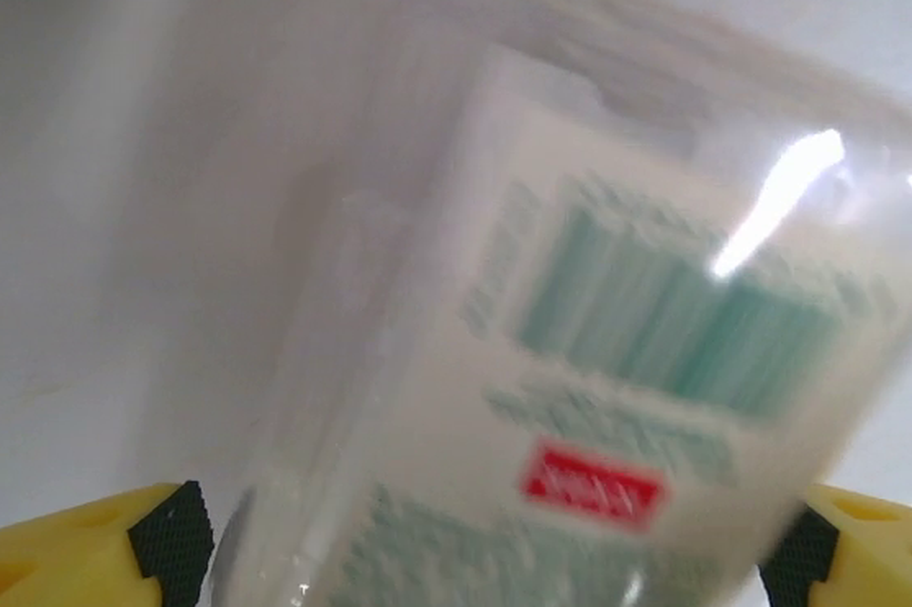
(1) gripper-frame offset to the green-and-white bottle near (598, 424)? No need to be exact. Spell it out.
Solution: Right by one inch, up by one inch and back by zero inches.
